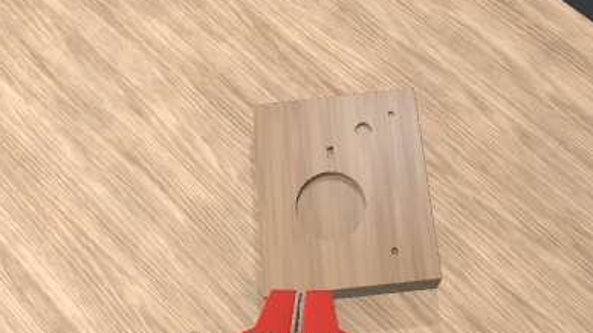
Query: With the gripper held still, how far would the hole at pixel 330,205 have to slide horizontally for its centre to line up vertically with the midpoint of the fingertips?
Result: 4.1 in.
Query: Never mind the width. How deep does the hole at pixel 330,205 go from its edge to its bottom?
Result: 0.3 in.
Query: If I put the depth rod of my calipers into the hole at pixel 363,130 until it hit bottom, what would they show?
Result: 0.2 in.
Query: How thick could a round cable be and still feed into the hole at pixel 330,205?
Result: 1.9 in.
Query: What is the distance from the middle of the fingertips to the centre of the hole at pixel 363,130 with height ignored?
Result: 6.2 in.
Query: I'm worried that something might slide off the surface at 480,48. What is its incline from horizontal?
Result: 0°.
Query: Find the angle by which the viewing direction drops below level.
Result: 71°.
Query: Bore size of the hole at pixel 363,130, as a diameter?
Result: 0.5 in.
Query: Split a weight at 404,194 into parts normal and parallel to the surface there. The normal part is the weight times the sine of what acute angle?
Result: 90°.
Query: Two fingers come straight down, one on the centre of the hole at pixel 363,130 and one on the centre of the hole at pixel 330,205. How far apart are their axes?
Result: 2.3 in.
